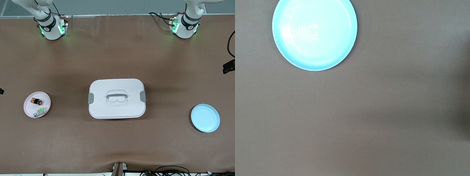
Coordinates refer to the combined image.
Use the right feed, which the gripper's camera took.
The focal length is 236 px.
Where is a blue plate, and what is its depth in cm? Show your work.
Location: (315, 25)
Edge pixels: (271, 26), (357, 26)
Size in the image = 357 - 271 = 86 px
Actual size ≈ 18.9 cm
Distance = focal length · actual size / size in the image = 236 · 18.9 / 86 = 51.9 cm
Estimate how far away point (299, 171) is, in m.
0.619
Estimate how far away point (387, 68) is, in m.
0.538
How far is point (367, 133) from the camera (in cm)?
58.1
